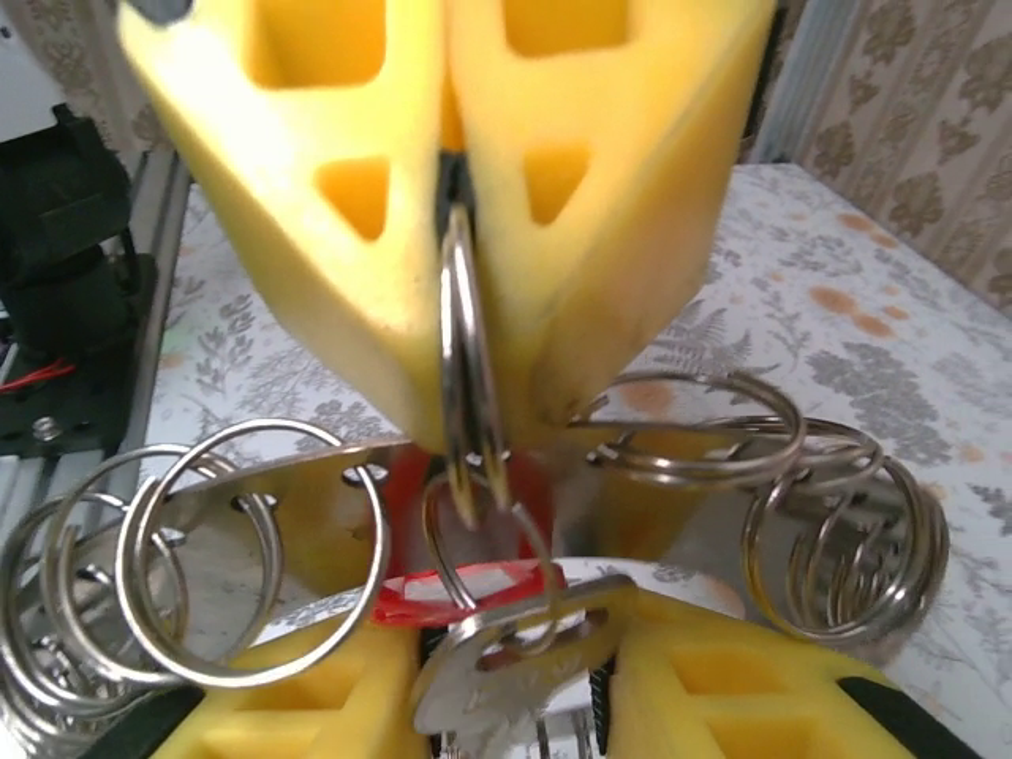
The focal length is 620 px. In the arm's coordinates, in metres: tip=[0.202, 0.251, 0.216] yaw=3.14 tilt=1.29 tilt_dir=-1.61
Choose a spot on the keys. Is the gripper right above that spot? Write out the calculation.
Keys: pixel (503, 664)
Going straight down, the gripper lands at: (518, 614)
Gap right in the picture ≈ -0.004 m
Gap up in the picture ≈ -0.016 m
Picture right, in the arm's axes = (cos(yaw), sin(yaw)) = (cos(3.14), sin(3.14)) = (-1.000, 0.002)
Picture up, in the arm's axes = (-sin(yaw), cos(yaw)) = (-0.002, -1.000)
Move = gap right × picture right + gap up × picture up = -0.004 × (-1.000, 0.002) + (-0.016) × (-0.002, -1.000) = (0.004, 0.016) m
Target = tip + move = (0.202, 0.251) + (0.004, 0.016) = (0.206, 0.267) m
Length of the move = √(0.004² + 0.016²) = 0.016 m
Lined up (within 0.02 m)? 0.016 < 0.02, so yes
